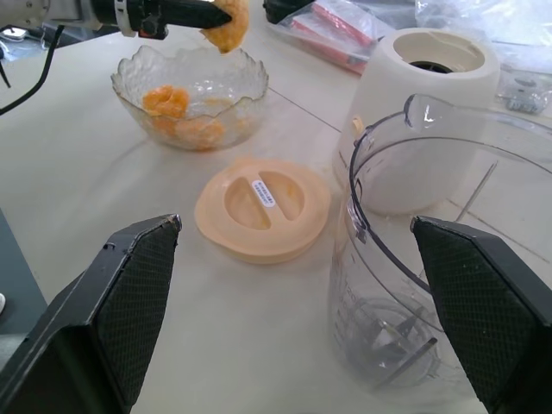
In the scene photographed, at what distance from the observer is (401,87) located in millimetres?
284

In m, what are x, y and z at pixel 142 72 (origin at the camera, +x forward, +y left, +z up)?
(0.426, 0.160, 0.173)

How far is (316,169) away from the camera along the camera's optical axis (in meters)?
0.401

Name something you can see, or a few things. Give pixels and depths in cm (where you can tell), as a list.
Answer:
- lid [263,208]: 32.2 cm
- jar [373,276]

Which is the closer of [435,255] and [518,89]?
[435,255]

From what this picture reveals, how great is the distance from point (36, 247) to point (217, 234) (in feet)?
0.582

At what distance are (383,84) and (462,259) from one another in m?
0.259

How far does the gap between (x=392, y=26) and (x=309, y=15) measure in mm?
144

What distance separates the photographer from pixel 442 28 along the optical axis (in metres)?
0.555

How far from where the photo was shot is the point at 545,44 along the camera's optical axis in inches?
21.10

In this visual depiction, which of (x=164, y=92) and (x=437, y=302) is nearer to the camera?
(x=437, y=302)

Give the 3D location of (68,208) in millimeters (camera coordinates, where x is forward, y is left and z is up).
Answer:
(351, 209, 0)

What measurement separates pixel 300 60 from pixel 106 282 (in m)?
0.590

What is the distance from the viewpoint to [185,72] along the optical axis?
45.9 centimetres

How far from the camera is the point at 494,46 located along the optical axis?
0.539 metres

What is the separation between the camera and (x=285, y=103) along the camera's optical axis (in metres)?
0.491

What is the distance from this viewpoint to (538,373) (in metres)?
0.056

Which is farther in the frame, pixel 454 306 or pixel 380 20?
pixel 380 20
